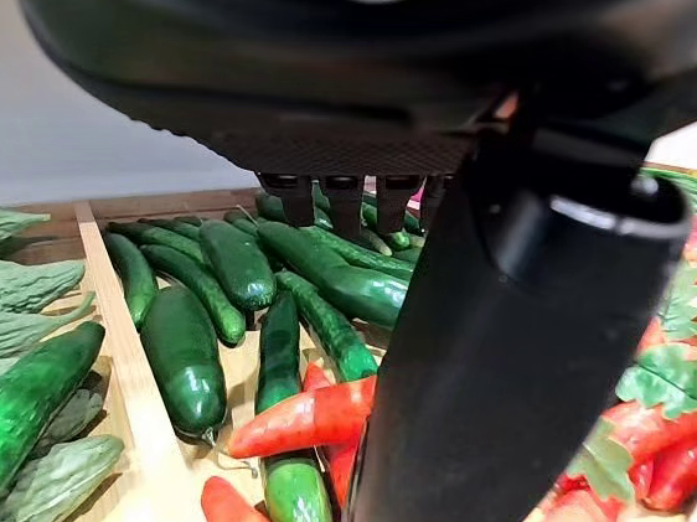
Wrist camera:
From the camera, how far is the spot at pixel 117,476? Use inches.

7.2 in.

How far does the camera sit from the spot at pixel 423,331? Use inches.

2.6 in.

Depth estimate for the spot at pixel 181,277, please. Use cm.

38.4 cm.

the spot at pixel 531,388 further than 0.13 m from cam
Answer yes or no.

No.

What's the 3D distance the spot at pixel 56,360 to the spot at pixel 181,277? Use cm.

18.3 cm.

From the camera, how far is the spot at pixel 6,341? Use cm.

26.5 cm.

